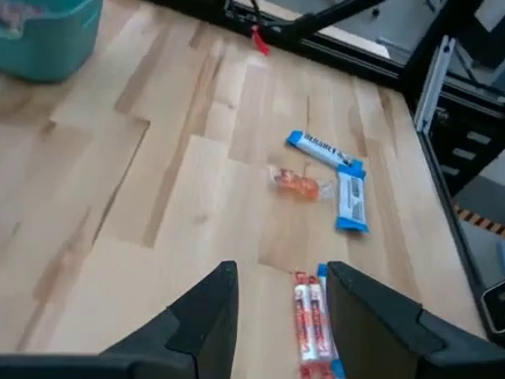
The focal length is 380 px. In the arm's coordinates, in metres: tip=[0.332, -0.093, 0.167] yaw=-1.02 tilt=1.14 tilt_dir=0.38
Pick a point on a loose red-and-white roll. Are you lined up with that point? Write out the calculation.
Loose red-and-white roll: at (310, 327)
Spot straight below the gripper: below the image
Gap right in the image ≈ 0.093 m
Gap up in the image ≈ 0.072 m
Image right, in the arm's axes = (cos(yaw), sin(yaw)) = (cos(-1.02), sin(-1.02)) = (0.523, -0.852)
Image up, in the arm's axes = (-sin(yaw), cos(yaw)) = (0.852, 0.523)
Move = gap right × image right + gap up × image up = 0.093 × (0.523, -0.852) + 0.072 × (0.852, 0.523) = (0.110, -0.042) m
Target = tip + move = (0.332, -0.093) + (0.110, -0.042) = (0.442, -0.135) m
Length of the move = √(0.110² + (-0.042)²) = 0.118 m
Lined up (within 0.02 m)? 0.118 ≥ 0.02, so no
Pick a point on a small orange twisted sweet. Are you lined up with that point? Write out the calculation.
Small orange twisted sweet: at (295, 184)
Spot straight below the gripper: below the image
Gap right in the image ≈ 0.092 m
Gap up in the image ≈ 0.226 m
Image right, in the arm's axes = (cos(yaw), sin(yaw)) = (cos(-1.02), sin(-1.02)) = (0.523, -0.852)
Image up, in the arm's axes = (-sin(yaw), cos(yaw)) = (0.852, 0.523)
Move = gap right × image right + gap up × image up = 0.092 × (0.523, -0.852) + 0.226 × (0.852, 0.523) = (0.241, 0.040) m
Target = tip + move = (0.332, -0.093) + (0.241, 0.040) = (0.573, -0.053) m
Length of the move = √(0.241² + 0.040²) = 0.244 m
Lined up (within 0.02 m)? 0.244 ≥ 0.02, so no
